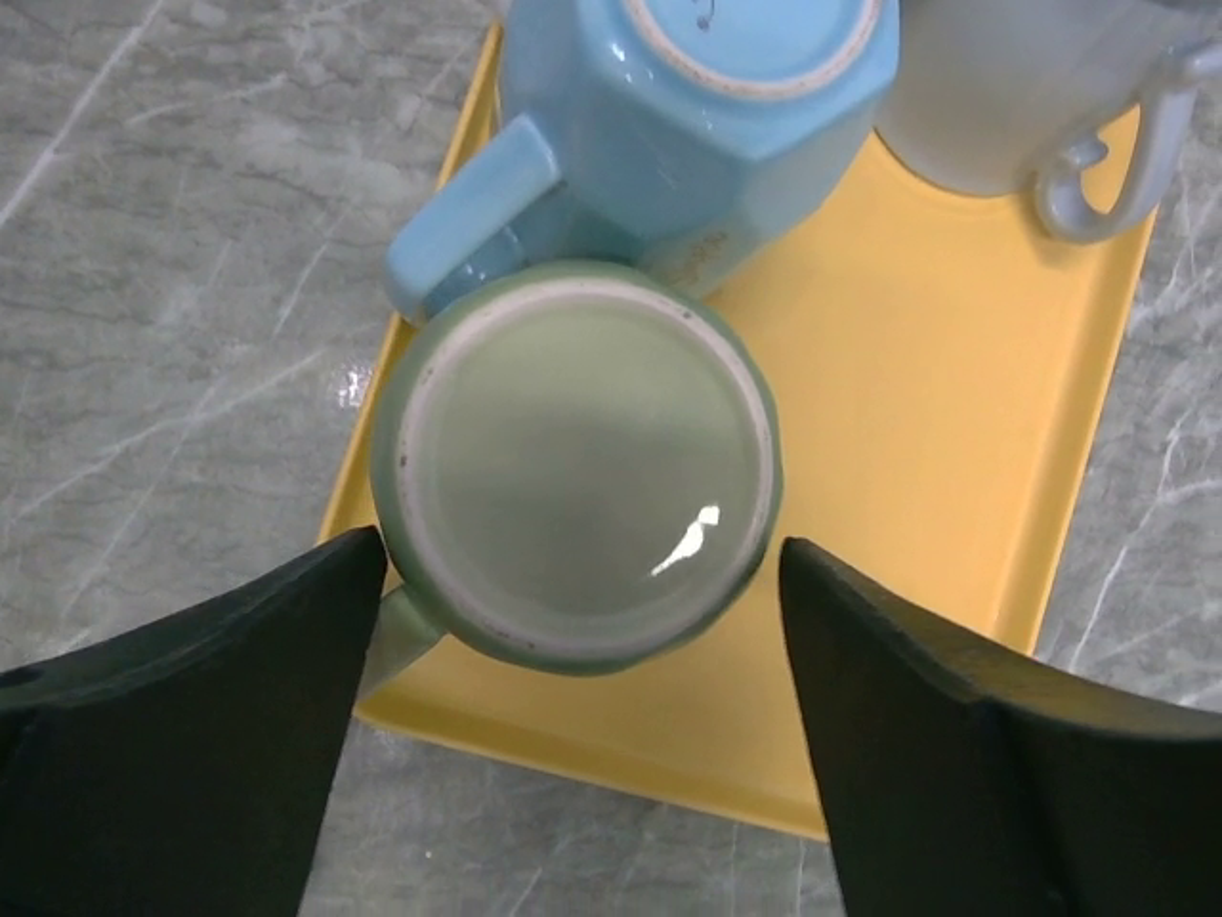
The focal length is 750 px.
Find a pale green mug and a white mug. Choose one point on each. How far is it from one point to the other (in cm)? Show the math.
Pale green mug: at (573, 470), depth ≈ 13.6 cm
White mug: at (1032, 98), depth ≈ 20.3 cm
Gap in the image plane ≈ 15.9 cm
Depth gap = 20.3 − 13.6 = 6.7 cm
Total distance = √(gap in the image plane² + depth gap²) = √(15.9² + 6.7²) = 17.3 cm
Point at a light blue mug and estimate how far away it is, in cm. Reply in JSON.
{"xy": [707, 115], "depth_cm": 12.2}
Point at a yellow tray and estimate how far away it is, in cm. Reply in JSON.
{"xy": [936, 419], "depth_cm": 24.6}
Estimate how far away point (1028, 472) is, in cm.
25.0
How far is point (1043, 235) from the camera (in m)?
0.252
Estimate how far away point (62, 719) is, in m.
0.064
